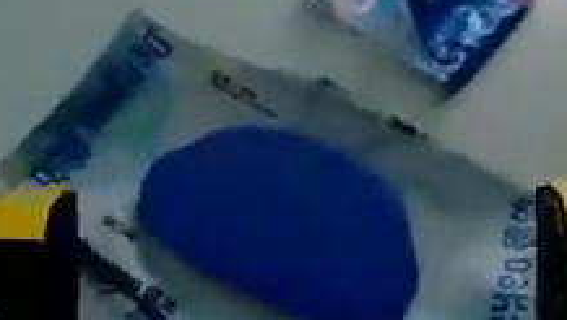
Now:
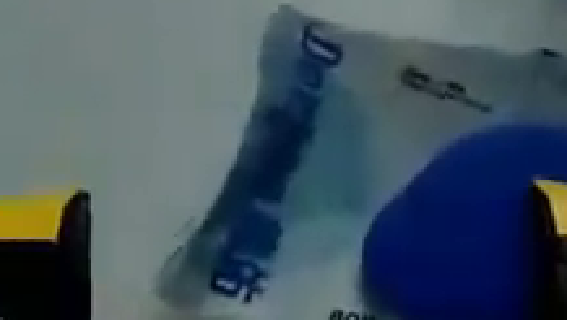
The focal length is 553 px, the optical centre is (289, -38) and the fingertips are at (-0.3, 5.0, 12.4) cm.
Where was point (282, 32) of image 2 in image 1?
[130, 25]
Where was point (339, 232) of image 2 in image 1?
[125, 165]
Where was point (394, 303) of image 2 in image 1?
[159, 226]
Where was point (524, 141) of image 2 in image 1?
[288, 141]
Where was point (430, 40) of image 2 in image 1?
[243, 58]
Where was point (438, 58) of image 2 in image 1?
[242, 71]
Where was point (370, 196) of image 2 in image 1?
[156, 147]
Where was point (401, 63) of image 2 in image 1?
[213, 67]
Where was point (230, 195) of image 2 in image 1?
[60, 117]
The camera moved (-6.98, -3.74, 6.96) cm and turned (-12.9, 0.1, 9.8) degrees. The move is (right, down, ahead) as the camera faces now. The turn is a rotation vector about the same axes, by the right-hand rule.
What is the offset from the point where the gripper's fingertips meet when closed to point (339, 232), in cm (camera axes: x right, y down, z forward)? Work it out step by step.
Match in image 1: (125, 165)
Lens distortion: too large to triangulate
Depth by eye ≈ 15.2 cm
Right of the camera ≈ 1.5 cm
Down from the camera ≈ 8.1 cm
From the fingertips = (right, down, depth) − fingertips = (1.5, 8.1, 15.2) − (-0.3, 5.0, 12.4) = (1.8, 3.1, 2.8) cm
Between the fingers? no
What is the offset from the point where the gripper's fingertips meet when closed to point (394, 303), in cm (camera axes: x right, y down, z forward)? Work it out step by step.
Match in image 1: (159, 226)
Lens distortion: too large to triangulate
Depth by eye ≈ 13.6 cm
Right of the camera ≈ 3.0 cm
Down from the camera ≈ 9.9 cm
From the fingertips = (right, down, depth) − fingertips = (3.0, 9.9, 13.6) − (-0.3, 5.0, 12.4) = (3.3, 4.9, 1.2) cm
Between the fingers? no
